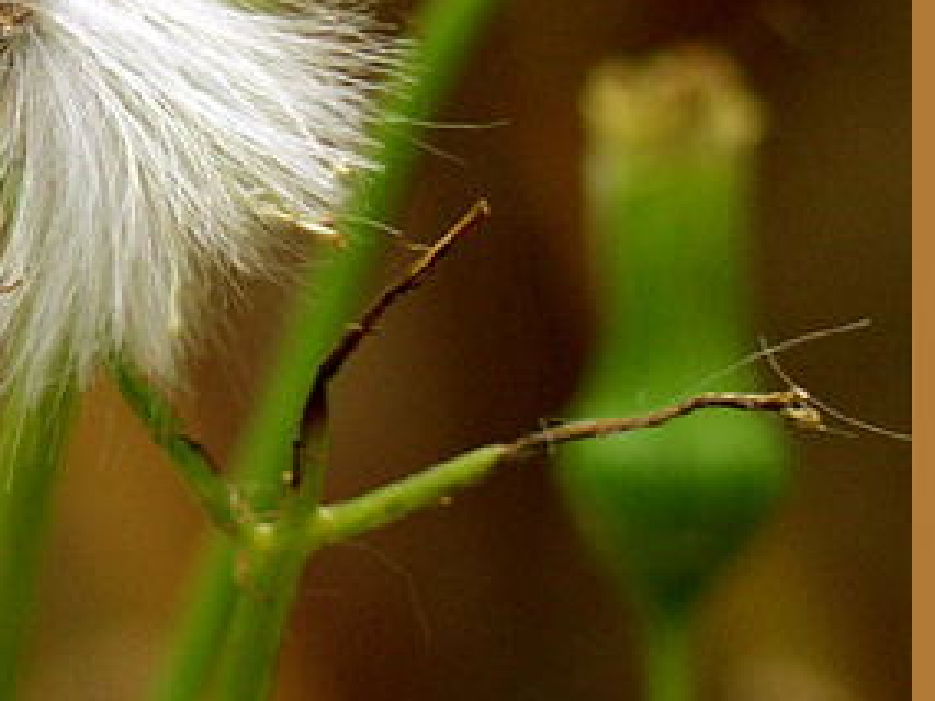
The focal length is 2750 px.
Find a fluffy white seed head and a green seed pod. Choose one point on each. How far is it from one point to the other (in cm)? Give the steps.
Fluffy white seed head: pixel (110, 120), depth ≈ 5.5 cm
Green seed pod: pixel (673, 327), depth ≈ 6.8 cm
Gap across the image ≈ 1.4 cm
Depth gap = 6.8 - 5.5 = 1.3 cm
Total distance = √(gap across the image² + depth gap²) = √(1.4² + 1.3²) = 1.9 cm
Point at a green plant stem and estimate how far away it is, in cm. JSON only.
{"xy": [347, 268], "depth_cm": 6.7}
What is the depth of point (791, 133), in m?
0.093
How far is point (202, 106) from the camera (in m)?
0.055
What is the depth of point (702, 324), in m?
0.068
